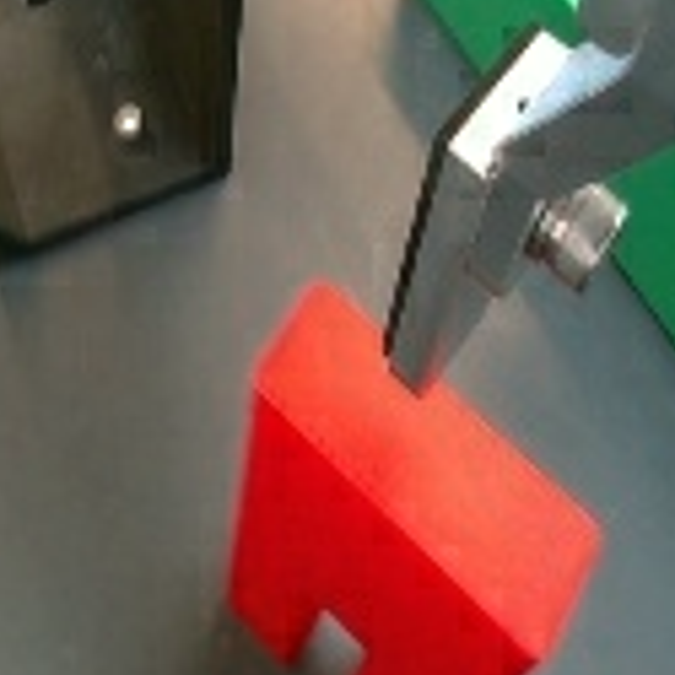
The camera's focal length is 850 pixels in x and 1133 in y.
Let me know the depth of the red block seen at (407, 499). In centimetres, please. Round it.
About 16 cm.
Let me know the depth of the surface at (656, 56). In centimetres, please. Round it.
About 9 cm.
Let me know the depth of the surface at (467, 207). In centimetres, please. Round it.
About 12 cm.
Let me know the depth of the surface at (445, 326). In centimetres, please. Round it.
About 14 cm.
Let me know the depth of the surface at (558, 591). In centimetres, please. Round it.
About 16 cm.
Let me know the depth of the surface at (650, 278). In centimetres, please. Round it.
About 31 cm.
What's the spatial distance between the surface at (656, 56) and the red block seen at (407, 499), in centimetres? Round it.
Somewhere around 8 cm.
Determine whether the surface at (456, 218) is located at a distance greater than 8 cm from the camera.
yes
